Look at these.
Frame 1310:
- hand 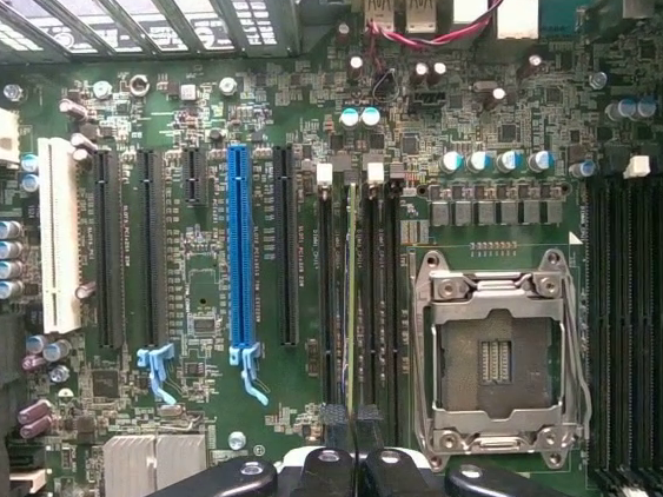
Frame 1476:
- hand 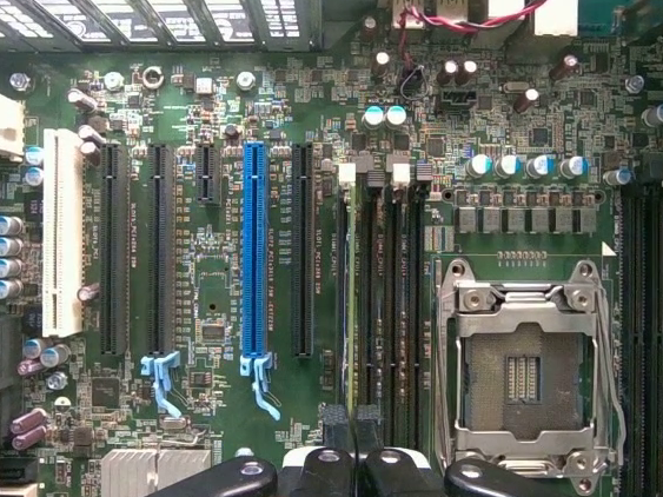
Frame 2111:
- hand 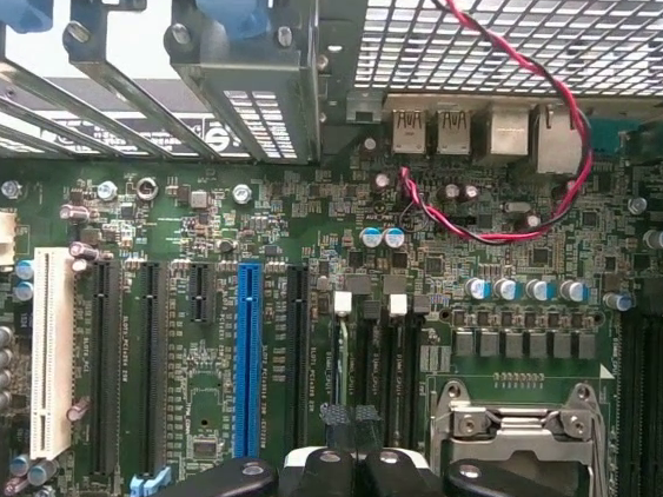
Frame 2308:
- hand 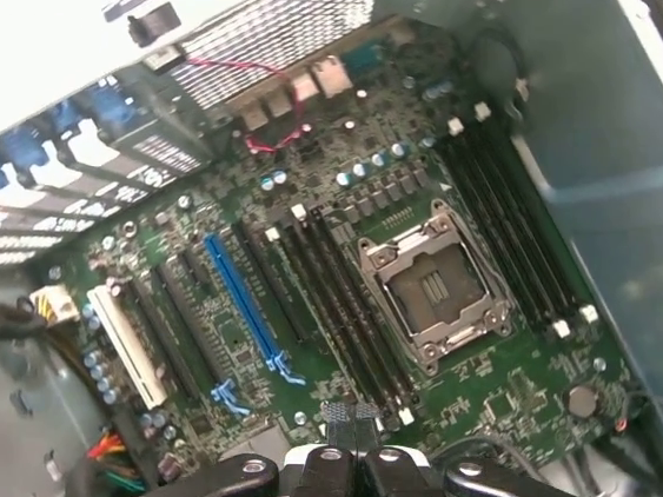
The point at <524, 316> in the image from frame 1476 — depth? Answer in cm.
About 19.8 centimetres from the camera.

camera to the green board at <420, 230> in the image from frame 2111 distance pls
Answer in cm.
The depth is 20.2 centimetres.

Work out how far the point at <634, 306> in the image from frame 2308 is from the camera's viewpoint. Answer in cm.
The depth is 28.0 centimetres.

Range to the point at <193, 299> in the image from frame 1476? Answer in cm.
About 20.5 centimetres.

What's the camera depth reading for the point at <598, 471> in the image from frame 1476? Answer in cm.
I'd estimate 20.1 centimetres.

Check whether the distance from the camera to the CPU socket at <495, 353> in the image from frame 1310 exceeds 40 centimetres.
no

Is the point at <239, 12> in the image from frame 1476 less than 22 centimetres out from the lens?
yes

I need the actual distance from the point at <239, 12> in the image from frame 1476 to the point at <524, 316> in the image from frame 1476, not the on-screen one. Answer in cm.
That's roughly 16.8 centimetres.

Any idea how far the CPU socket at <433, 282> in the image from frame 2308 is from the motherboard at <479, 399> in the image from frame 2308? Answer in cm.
Estimated: 8.7 centimetres.

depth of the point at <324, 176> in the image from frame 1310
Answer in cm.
About 20.0 centimetres.

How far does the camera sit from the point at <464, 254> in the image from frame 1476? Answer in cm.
That's 20.6 centimetres.

